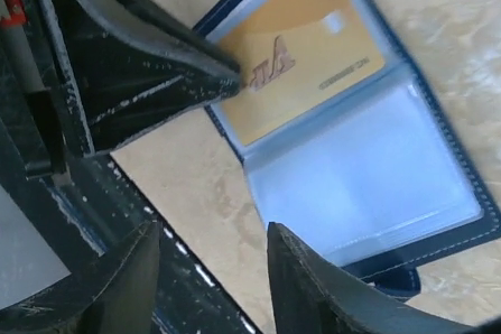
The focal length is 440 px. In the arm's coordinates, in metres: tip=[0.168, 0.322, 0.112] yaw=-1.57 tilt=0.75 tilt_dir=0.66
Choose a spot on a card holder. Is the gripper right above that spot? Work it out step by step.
Card holder: pixel (339, 132)
Where the gripper would land: (298, 168)
Gap right in the image ≈ 0.019 m
Gap up in the image ≈ 0.021 m
Image right, in the arm's axes = (cos(yaw), sin(yaw)) = (cos(-1.57), sin(-1.57)) = (0.001, -1.000)
Image up, in the arm's axes = (-sin(yaw), cos(yaw)) = (1.000, 0.001)
Move = gap right × image right + gap up × image up = 0.019 × (0.001, -1.000) + 0.021 × (1.000, 0.001) = (0.021, -0.019) m
Goal = tip + move = (0.168, 0.322) + (0.021, -0.019) = (0.189, 0.303) m
Distance to move = √(0.021² + (-0.019)²) = 0.028 m
Lined up (within 0.02 m)? 0.028 ≥ 0.02, so no
